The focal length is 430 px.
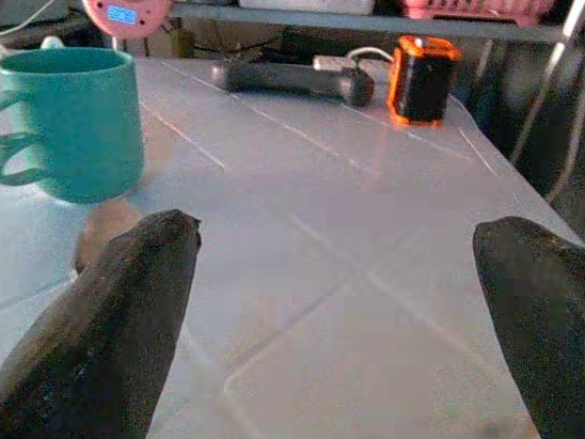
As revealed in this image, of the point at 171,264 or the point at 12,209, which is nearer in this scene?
the point at 171,264

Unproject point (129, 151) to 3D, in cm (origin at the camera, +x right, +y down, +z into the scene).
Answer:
(-11.1, -4.7, 29.1)

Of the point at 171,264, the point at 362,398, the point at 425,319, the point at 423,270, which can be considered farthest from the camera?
the point at 423,270

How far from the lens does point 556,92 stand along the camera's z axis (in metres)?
0.71

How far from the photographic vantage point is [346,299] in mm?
238

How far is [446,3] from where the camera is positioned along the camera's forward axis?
643 millimetres

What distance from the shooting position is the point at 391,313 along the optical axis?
0.762 ft

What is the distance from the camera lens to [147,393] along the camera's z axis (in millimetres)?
75

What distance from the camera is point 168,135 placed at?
41.1cm

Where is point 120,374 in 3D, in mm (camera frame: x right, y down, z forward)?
(-26, 23, 65)

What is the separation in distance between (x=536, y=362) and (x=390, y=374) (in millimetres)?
128

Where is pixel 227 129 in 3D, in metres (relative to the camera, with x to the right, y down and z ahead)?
(-0.066, -0.092, 0.435)

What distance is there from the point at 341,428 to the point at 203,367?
0.213ft

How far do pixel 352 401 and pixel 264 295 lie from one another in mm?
75

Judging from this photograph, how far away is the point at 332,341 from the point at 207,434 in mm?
72

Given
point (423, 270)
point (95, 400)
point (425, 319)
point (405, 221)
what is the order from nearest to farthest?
point (95, 400)
point (425, 319)
point (423, 270)
point (405, 221)

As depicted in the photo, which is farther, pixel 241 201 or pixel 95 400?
pixel 241 201

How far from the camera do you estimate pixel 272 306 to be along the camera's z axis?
22.9 cm

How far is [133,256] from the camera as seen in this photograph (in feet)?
0.24

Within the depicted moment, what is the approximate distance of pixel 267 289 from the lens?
0.24 m

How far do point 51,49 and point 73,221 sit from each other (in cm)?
11.9

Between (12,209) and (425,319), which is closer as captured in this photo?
(425,319)

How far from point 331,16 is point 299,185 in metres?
0.43
